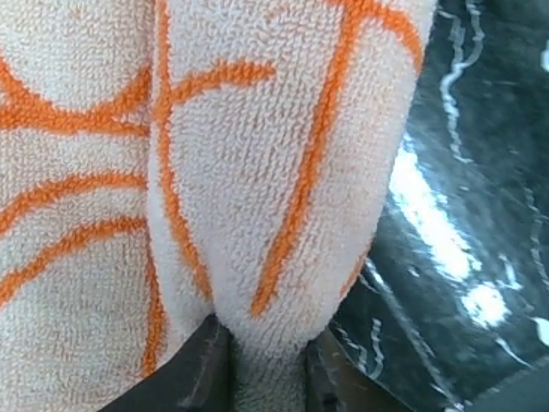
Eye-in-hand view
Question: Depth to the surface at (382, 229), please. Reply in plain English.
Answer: I'd say 0.155 metres.

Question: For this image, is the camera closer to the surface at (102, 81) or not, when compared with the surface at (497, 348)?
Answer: yes

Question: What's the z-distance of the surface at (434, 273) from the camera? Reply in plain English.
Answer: It's 0.156 metres away.

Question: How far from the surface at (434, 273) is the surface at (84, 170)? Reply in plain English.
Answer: Roughly 0.093 metres in a straight line.

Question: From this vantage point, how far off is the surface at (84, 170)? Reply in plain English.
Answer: Depth: 0.138 metres.

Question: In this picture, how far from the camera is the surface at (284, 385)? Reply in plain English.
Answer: Approximately 0.123 metres.

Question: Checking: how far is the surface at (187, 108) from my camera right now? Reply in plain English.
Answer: About 0.117 metres.

